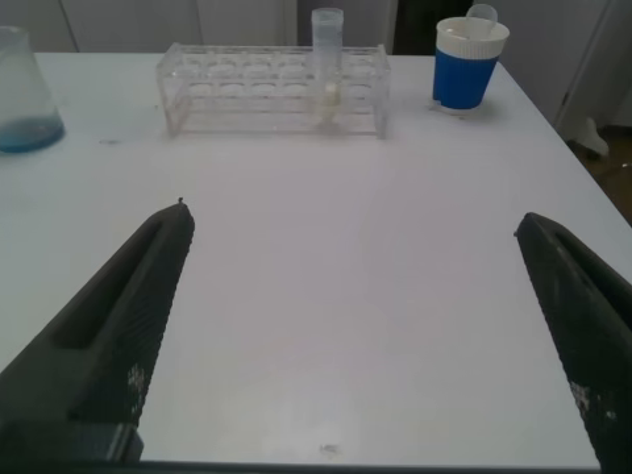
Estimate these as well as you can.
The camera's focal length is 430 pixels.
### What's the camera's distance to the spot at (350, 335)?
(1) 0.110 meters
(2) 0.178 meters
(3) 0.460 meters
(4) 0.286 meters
4

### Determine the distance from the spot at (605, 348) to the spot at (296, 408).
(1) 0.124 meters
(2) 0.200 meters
2

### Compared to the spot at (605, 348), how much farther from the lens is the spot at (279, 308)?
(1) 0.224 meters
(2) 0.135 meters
1

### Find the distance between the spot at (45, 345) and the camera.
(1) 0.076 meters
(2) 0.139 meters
1

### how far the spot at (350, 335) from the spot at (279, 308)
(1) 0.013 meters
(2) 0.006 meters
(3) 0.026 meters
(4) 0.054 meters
4

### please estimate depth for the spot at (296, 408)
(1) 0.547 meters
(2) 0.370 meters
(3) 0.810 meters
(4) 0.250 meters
4

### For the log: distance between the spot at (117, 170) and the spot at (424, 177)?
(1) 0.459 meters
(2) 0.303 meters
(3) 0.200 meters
2

